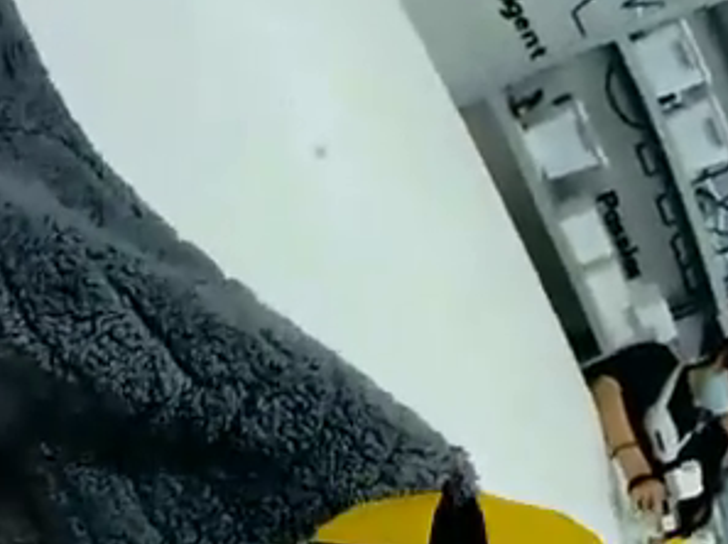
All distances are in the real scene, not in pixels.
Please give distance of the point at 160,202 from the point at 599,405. 108.5 centimetres
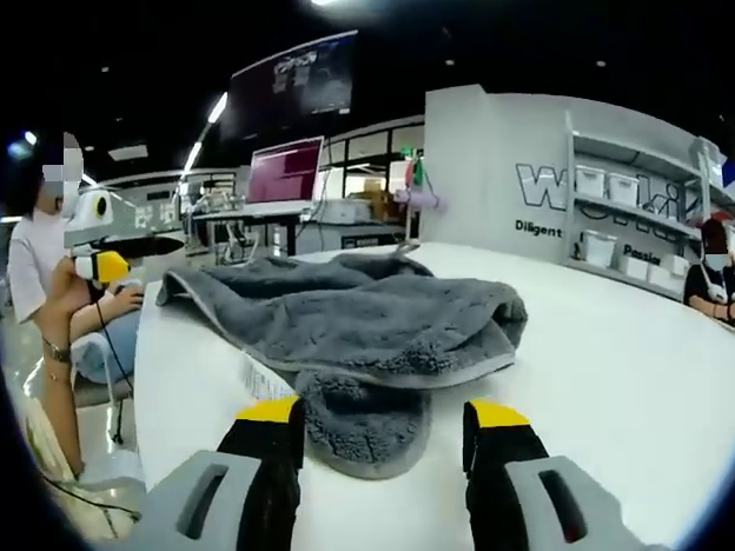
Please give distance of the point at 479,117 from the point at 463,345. 305.6 centimetres
